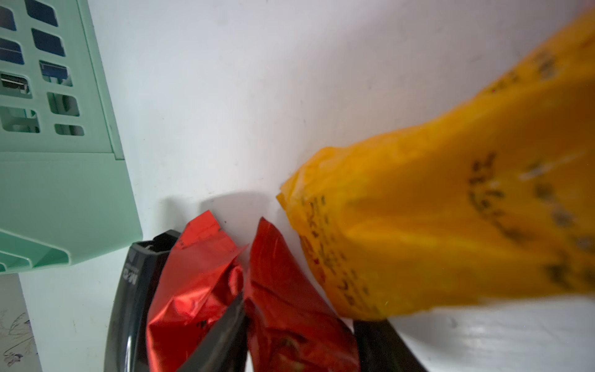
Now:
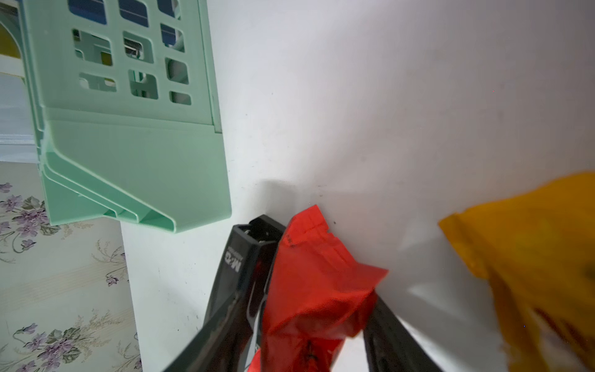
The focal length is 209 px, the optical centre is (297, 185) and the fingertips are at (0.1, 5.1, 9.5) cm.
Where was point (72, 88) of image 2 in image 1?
out of view
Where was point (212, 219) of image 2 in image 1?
[121, 244]
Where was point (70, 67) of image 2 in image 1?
out of view
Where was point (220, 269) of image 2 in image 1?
[119, 287]
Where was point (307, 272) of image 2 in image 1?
[188, 265]
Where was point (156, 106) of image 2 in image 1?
[38, 140]
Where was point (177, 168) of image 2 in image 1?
[70, 198]
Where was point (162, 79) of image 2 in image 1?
[44, 113]
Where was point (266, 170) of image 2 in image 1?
[167, 188]
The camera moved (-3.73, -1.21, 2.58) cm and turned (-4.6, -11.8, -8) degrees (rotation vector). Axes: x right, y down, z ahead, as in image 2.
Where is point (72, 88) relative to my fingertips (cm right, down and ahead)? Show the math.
Match in image 1: out of view, so can't triangulate
Depth ~ 10.2 cm
Right of the camera ~ -11.1 cm
Down from the camera ~ -4.4 cm
Offset = (right, down, depth) - fingertips = (-11.1, -4.4, 10.2) - (0.1, 5.1, 9.5) = (-11.2, -9.5, 0.7) cm
If I closed now, would that point be between the fingertips? no
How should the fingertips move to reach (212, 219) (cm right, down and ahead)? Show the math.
Match in image 1: (121, 244)
Lens distortion: small
With the camera's turn undone = (121, 244) rotated by (4.6, 11.8, 8) degrees = (182, 201)
Shift in x = 182 - 212 = -30 px
Pixels from centre = 182 - 297 = -115 px
Depth = (focal length * move right - pixels from centre * move ahead) / shift = (209 * (-3.73) - (-115) * 2.58) / (-30) = (-779.57 - (-296.7)) / (-30) = -482.87 / (-30) = 16.1 cm
Right of the camera = (x - centre x) * depth / focal length = (212 - 297) * 16.1 / 209 = -6.5 cm
Down from the camera = (y - centre y) * depth / focal length = (219 - 185) * 16.1 / 209 = 2.6 cm
Offset = (right, down, depth) - fingertips = (-6.5, 2.6, 16.1) - (0.1, 5.1, 9.5) = (-6.6, -2.5, 6.6) cm
If I closed now, would that point be between the fingertips? no
